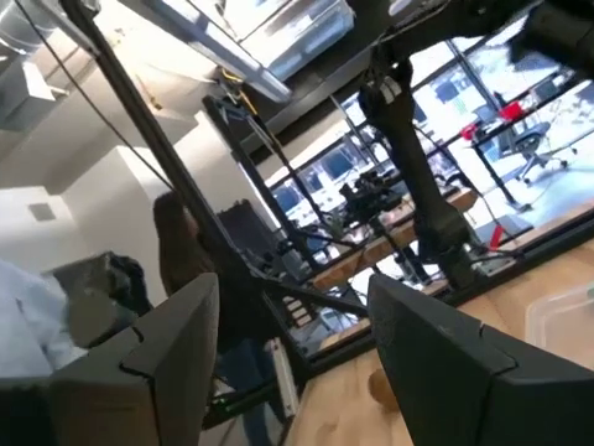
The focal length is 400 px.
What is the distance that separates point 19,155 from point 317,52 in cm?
326.5

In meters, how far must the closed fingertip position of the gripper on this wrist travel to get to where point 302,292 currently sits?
0.71

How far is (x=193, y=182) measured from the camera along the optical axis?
2.631 feet

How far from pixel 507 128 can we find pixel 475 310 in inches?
165.38

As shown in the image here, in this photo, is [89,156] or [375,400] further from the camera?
[89,156]

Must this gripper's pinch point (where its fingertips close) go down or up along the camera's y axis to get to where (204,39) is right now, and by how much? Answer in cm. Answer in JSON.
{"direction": "up", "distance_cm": 141.0}

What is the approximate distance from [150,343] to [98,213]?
16.073 ft

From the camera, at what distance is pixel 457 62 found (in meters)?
4.33

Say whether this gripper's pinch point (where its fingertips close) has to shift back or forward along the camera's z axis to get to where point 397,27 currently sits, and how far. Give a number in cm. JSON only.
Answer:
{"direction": "forward", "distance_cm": 44.9}

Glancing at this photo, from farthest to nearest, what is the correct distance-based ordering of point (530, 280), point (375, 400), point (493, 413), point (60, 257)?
1. point (60, 257)
2. point (530, 280)
3. point (375, 400)
4. point (493, 413)

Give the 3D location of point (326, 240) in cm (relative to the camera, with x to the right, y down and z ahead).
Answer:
(15.5, 9.8, 225.4)

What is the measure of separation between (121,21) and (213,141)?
1656 millimetres

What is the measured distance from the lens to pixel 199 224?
807mm

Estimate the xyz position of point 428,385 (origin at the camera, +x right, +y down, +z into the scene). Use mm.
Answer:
(25, 31, 80)

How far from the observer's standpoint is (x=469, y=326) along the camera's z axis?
0.08 m

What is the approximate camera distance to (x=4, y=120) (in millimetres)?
2586

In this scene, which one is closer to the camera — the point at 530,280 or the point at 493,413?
the point at 493,413

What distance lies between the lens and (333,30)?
4.35 m

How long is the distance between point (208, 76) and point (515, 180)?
3344 mm

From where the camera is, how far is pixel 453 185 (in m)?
1.94

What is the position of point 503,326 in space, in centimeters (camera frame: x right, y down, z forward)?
(29.0, 14.6, 59.3)

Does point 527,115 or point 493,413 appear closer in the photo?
point 493,413

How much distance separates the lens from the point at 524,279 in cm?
69.1

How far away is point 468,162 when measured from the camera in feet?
14.41

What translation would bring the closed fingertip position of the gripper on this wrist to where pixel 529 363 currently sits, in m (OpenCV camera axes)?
(0.034, 0.003, -0.045)

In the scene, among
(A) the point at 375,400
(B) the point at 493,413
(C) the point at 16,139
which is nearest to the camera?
(B) the point at 493,413

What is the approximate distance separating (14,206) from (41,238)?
0.43 meters
